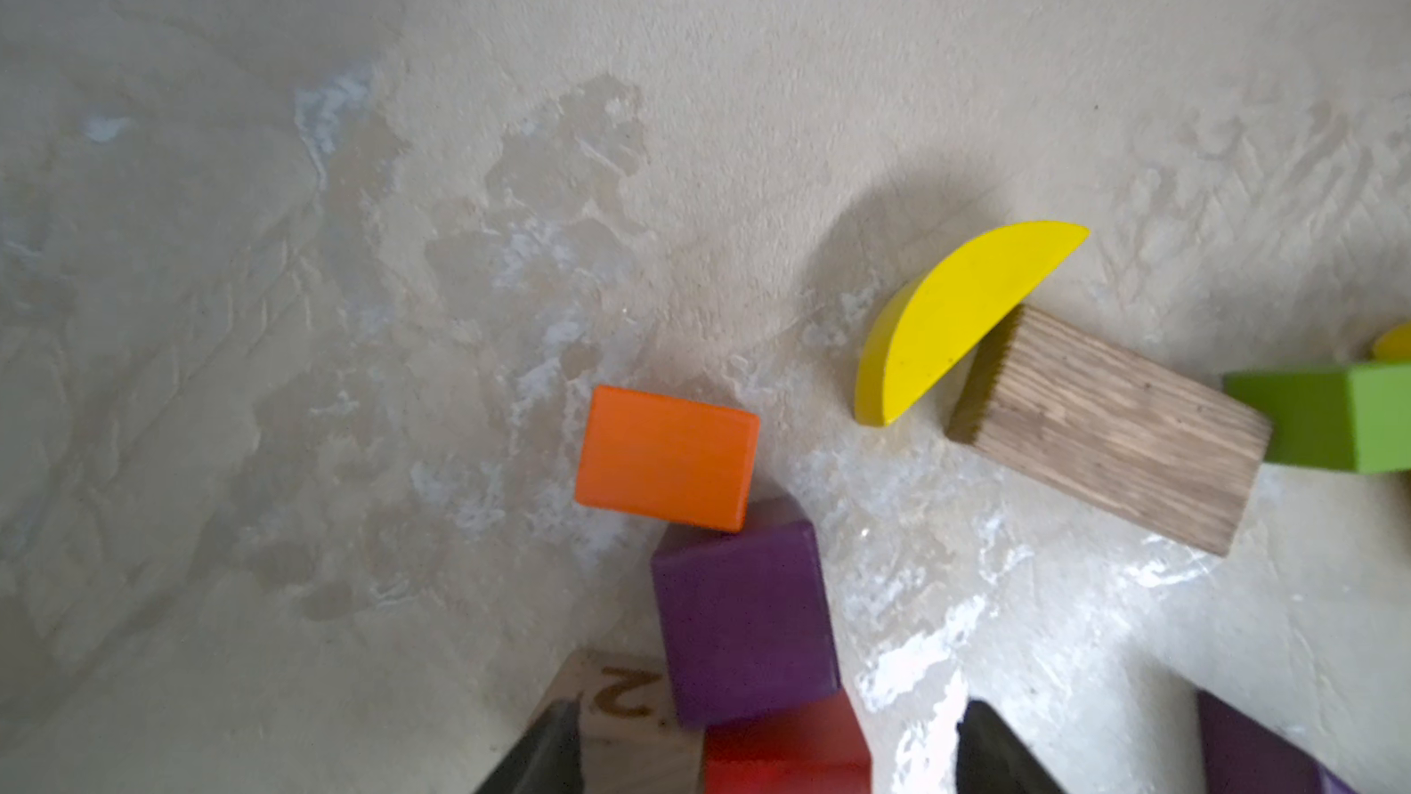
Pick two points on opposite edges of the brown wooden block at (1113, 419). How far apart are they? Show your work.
Real size ≈ 2.9 cm
Endpoints: (1077, 499), (1143, 356)
Apparent size = √((1143 - 1077)² + (499 - 356)²) = 157 px
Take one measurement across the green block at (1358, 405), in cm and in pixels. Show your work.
Real size ≈ 1.9 cm
Endpoints: (1355, 364), (1363, 472)
Apparent size = √((1363 - 1355)² + (472 - 364)²) = 108 px
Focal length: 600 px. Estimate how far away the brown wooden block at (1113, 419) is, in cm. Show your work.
Distance = focal length × real size / apparent size = 600 × 2.9 / 157 = 11.1 cm
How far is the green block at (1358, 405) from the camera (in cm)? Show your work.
Distance = focal length × real size / apparent size = 600 × 1.9 / 108 = 10.6 cm
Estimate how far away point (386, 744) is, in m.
0.122
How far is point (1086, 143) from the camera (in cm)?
13.0
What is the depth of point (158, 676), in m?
0.119
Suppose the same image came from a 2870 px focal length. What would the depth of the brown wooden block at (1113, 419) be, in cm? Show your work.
Distance = focal length × real size / apparent size = 2870 × 2.9 / 157 = 53.0 cm
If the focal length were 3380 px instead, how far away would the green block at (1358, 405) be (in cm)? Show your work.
Distance = focal length × real size / apparent size = 3380 × 1.9 / 108 = 59.5 cm
